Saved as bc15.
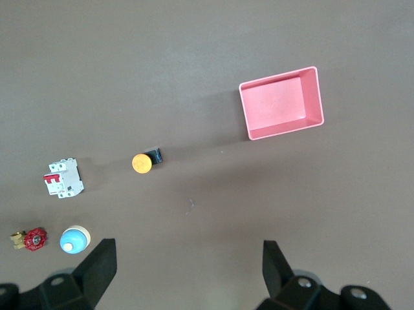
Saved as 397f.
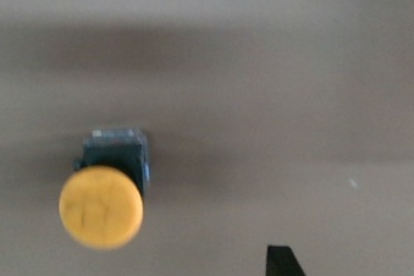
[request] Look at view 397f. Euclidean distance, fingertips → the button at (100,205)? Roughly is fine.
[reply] 54 millimetres away.
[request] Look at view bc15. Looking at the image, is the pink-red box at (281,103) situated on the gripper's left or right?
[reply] It's right for the pink-red box at (281,103).
